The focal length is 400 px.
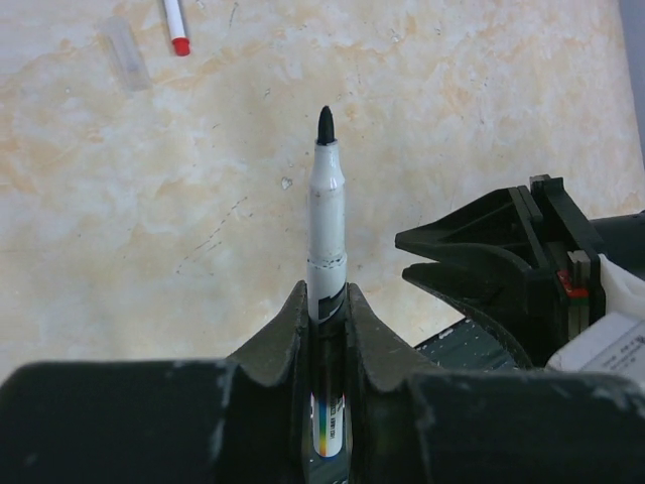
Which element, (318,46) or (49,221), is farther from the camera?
(318,46)

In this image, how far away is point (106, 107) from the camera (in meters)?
0.228

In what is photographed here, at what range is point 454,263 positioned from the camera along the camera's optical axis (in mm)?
226

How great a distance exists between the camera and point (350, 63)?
0.318m

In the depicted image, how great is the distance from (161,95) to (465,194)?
0.280 meters

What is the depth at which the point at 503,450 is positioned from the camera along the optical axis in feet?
0.098

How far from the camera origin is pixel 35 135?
0.211 meters

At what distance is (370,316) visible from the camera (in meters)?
0.108

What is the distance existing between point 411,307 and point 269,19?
10.01 inches

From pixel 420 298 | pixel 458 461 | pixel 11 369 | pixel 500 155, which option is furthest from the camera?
pixel 500 155

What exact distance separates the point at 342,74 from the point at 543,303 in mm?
231

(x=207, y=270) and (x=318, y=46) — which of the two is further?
(x=318, y=46)

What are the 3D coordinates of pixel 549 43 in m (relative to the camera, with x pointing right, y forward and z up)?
(0.266, 0.467, 0.238)

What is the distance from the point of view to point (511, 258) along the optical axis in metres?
0.179

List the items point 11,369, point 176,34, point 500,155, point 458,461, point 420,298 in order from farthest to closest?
point 500,155 → point 420,298 → point 176,34 → point 11,369 → point 458,461

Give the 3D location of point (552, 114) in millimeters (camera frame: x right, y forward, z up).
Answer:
(269, 467, 153)

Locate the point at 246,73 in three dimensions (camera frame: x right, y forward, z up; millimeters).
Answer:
(-56, 272, 118)

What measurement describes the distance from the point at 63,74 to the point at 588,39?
59.9cm

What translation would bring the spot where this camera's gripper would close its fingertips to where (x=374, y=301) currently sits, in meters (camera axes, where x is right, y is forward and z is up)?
(0.038, 0.176, -0.030)

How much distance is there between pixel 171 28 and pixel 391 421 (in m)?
0.266

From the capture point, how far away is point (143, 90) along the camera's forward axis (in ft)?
0.782

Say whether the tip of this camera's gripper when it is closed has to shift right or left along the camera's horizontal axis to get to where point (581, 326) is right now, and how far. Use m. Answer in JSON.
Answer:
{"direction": "right", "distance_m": 0.107}

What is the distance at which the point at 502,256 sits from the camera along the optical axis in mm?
185

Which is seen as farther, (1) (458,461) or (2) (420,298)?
(2) (420,298)

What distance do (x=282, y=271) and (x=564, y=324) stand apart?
0.178 metres

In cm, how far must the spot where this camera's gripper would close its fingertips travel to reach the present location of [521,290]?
8.8

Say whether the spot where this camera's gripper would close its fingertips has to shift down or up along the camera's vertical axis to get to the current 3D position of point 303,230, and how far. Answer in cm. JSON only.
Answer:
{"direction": "up", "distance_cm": 2.8}
